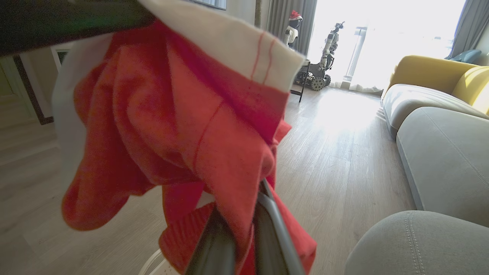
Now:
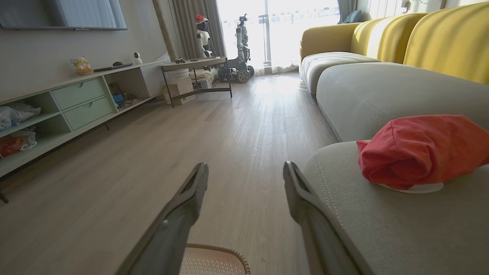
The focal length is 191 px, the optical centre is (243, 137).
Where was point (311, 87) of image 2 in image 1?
[395, 121]
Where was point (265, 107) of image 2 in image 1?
[333, 124]
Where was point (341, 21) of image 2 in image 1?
[451, 57]
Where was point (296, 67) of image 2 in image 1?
[379, 91]
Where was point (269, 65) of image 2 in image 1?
[348, 80]
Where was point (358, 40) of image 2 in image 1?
[467, 85]
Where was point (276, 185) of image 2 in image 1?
[326, 216]
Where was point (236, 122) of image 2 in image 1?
[298, 130]
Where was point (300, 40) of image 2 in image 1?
[396, 64]
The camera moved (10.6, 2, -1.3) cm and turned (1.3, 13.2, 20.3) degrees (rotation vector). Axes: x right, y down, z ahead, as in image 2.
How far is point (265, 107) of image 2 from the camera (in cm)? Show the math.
Match in image 1: (333, 124)
Lens distortion: small
With the camera's turn undone = (333, 124) rotated by (-1.3, -13.2, -20.3) degrees = (276, 108)
Parallax in x = 276 - 265 = 11 px
Pixels from centre = 276 - 243 = 33 px
Depth = (focal length * move right - pixels from centre * move ahead) / parallax = (191 * 10.6 - 33 * (-1.3)) / 11 = (2024.6 - (-42.9)) / 11 = 2067.5 / 11 = 188.0 cm
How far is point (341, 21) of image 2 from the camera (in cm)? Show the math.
Match in image 1: (451, 57)
Lens distortion: too large to triangulate
Depth ~ 318.0 cm
